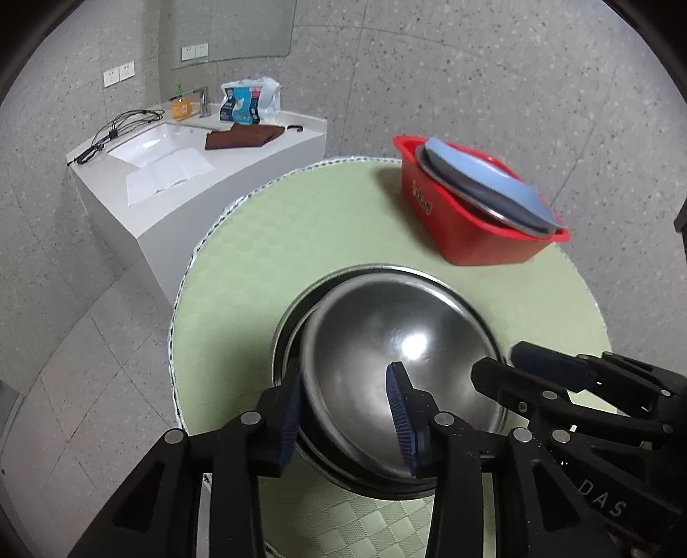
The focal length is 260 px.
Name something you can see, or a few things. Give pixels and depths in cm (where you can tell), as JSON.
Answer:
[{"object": "brown cloth", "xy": [241, 137], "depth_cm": 59.2}, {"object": "white sink counter", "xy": [172, 172], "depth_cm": 50.5}, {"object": "round green table", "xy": [309, 223], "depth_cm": 33.5}, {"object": "red basin", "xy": [468, 228]}, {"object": "shiny steel bowl", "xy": [387, 361]}, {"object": "blue plate", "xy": [481, 176]}]

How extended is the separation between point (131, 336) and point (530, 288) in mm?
1425

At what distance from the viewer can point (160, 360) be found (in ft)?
3.08

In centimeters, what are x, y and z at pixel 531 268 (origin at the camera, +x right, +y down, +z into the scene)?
(30.1, -5.4, 36.7)

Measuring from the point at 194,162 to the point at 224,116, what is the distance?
0.30 m

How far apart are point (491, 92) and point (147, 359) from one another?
1.46 metres

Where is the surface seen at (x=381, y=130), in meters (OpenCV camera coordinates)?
(0.086, -0.427, 0.578)

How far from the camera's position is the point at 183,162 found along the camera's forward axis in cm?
53.7

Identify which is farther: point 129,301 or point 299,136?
point 129,301

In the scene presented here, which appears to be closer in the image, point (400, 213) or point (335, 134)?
point (400, 213)

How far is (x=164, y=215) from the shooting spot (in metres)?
0.41

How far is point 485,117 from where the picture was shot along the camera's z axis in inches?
16.84

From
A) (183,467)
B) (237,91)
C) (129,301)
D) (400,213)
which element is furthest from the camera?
(129,301)

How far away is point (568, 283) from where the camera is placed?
36.8cm

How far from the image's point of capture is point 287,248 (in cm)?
30.5

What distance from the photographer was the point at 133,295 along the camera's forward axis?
1.07 metres

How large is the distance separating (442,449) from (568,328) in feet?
1.29

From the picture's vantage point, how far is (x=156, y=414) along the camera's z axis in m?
0.82
